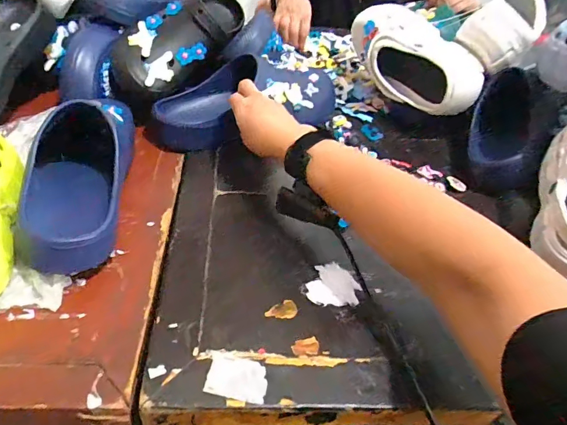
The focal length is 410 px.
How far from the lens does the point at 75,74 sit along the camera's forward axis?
0.577 meters

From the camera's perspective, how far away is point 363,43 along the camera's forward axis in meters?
0.689

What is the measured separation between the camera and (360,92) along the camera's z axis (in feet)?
2.486

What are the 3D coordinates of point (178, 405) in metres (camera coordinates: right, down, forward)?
(-0.084, 0.151, 0.329)

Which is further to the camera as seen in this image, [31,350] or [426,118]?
[426,118]

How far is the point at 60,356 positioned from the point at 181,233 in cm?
17.0

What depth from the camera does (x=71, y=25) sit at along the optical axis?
64.9 cm

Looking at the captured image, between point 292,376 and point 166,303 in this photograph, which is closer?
point 292,376

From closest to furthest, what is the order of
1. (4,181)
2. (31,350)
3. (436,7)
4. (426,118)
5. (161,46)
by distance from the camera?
(31,350) → (4,181) → (161,46) → (426,118) → (436,7)

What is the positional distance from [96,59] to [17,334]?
40.4 centimetres

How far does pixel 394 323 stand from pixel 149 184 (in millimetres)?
345

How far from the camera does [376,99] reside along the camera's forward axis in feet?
2.417

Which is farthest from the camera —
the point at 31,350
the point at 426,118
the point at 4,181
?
the point at 426,118

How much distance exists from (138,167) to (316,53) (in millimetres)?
534

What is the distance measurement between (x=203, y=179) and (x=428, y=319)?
0.317 meters

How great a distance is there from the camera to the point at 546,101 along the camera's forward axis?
0.599 m

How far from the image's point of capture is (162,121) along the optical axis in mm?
576

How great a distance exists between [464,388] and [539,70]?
48.0 centimetres

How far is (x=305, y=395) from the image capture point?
0.351 m

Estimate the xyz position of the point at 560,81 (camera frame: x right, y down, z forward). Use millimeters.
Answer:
(370, -176, 560)

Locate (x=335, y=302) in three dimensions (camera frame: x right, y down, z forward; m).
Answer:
(0.051, 0.089, 0.420)

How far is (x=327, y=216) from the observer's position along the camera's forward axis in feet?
1.433

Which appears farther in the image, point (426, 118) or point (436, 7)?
point (436, 7)
